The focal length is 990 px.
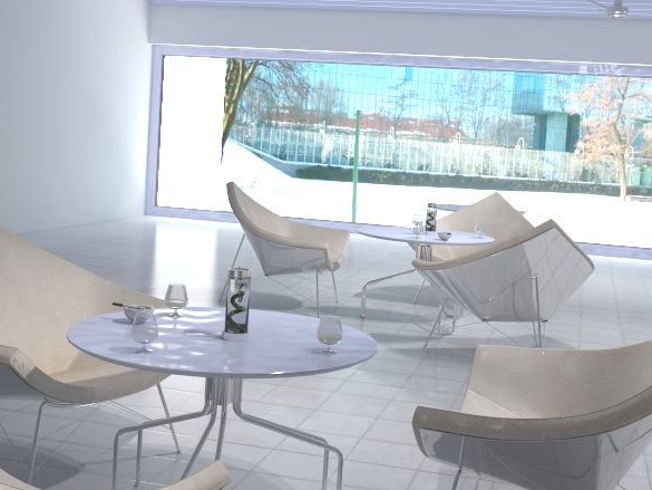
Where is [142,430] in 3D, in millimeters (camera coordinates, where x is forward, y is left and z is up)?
(2930, 541, -544)

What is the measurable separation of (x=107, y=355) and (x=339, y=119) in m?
10.5

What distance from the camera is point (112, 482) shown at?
3.02 m

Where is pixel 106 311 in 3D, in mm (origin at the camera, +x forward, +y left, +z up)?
(3458, 765, -232)

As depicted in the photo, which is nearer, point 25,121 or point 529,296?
point 529,296

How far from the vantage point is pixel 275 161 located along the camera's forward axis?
1296cm

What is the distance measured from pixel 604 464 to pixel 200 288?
4643 mm

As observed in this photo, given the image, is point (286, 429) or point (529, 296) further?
point (529, 296)

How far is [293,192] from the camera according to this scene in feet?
42.4

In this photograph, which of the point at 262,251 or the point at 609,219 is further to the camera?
the point at 609,219

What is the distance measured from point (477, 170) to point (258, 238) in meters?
6.95

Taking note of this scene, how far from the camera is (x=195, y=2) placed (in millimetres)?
11142

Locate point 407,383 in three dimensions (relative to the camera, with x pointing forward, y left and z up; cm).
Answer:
(446, -37, -62)

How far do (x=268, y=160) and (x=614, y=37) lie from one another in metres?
4.85

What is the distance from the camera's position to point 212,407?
264cm

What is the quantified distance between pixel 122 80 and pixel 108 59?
1.28 ft

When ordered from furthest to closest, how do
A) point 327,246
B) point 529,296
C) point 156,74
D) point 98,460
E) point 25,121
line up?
point 156,74, point 25,121, point 327,246, point 529,296, point 98,460

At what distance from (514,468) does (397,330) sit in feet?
10.9

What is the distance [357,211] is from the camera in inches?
502

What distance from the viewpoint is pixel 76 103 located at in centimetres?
992

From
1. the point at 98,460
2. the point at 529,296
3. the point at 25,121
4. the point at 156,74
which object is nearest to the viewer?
the point at 98,460

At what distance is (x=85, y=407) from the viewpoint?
3.77m

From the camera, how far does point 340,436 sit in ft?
11.8
